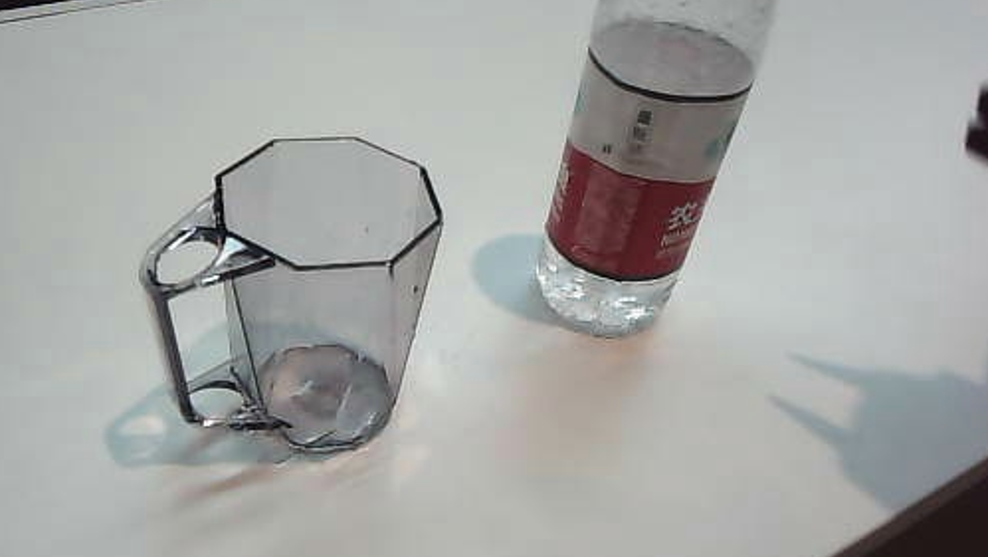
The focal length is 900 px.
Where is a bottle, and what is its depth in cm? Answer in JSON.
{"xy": [682, 18], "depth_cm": 31.8}
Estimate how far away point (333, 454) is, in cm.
35.7
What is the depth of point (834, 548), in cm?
34.3
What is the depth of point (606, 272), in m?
0.393
